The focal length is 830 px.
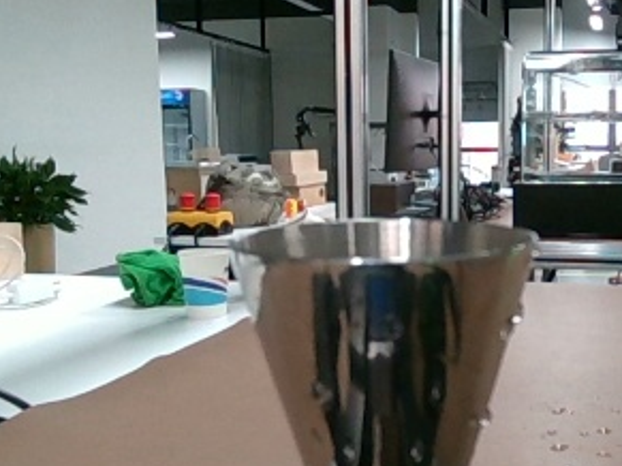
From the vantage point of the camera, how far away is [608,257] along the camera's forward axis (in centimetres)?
169.3

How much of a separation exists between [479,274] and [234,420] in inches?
22.31

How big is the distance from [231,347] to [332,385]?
0.800 metres

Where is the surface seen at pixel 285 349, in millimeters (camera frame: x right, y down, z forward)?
(-3, 16, 116)

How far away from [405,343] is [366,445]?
0.055 ft

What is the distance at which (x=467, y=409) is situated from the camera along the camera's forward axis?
0.380ft

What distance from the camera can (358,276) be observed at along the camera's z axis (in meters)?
0.108

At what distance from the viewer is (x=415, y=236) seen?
14.3cm

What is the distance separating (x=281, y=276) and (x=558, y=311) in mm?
959

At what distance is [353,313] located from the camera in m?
0.109

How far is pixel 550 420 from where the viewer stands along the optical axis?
61.6cm

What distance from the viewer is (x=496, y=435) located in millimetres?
590

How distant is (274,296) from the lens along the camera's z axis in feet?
0.376

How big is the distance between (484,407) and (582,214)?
1.773 m

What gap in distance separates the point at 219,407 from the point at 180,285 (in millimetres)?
507

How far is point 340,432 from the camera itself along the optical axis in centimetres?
11.5

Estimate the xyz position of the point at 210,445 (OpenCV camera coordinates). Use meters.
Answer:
(-0.070, 0.151, 0.601)

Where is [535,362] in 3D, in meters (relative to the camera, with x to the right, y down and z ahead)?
(0.218, 0.126, 0.783)
